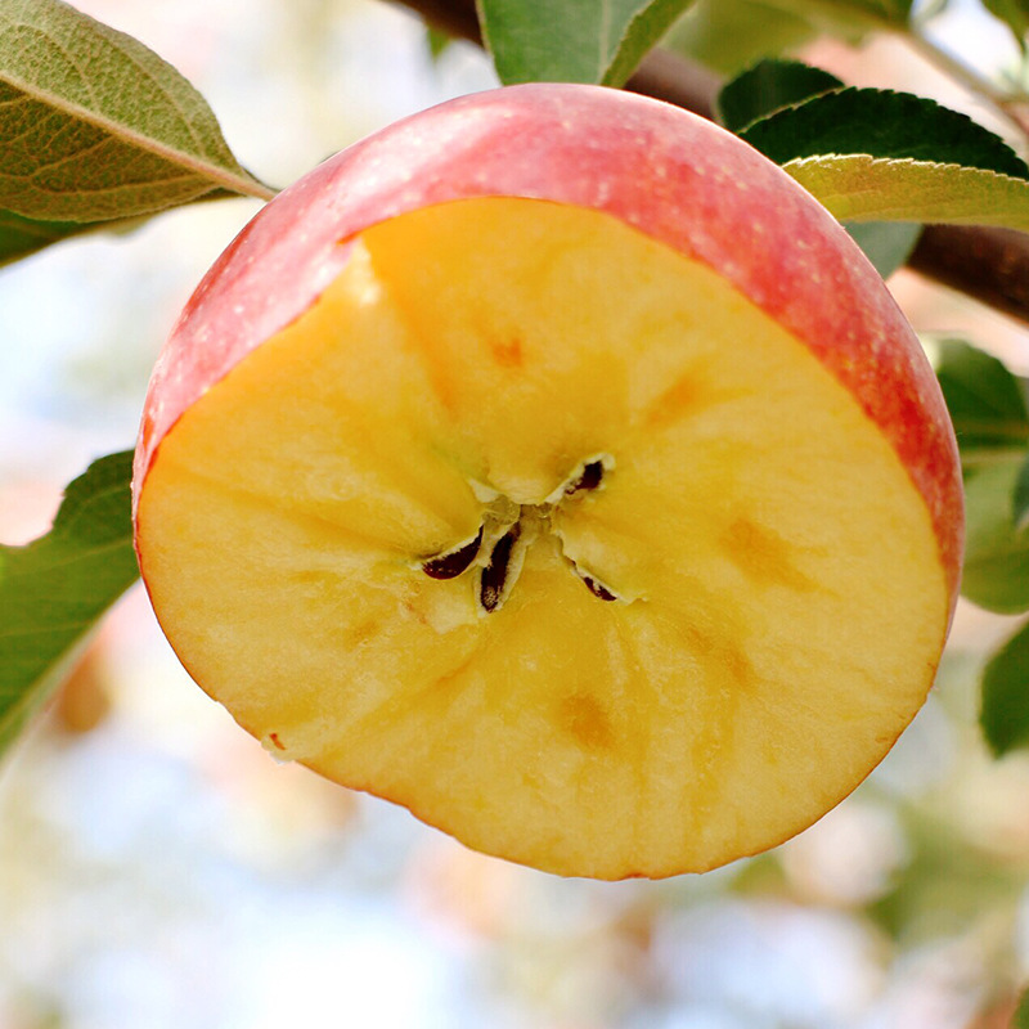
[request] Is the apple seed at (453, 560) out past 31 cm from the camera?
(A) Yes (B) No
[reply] (B) No
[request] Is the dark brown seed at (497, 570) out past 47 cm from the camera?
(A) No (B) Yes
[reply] (A) No
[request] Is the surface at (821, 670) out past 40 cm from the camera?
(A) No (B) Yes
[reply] (A) No
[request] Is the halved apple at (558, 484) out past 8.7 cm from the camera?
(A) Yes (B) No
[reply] (A) Yes
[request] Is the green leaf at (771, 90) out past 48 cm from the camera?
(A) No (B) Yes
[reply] (A) No
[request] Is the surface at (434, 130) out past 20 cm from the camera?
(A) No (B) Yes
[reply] (A) No
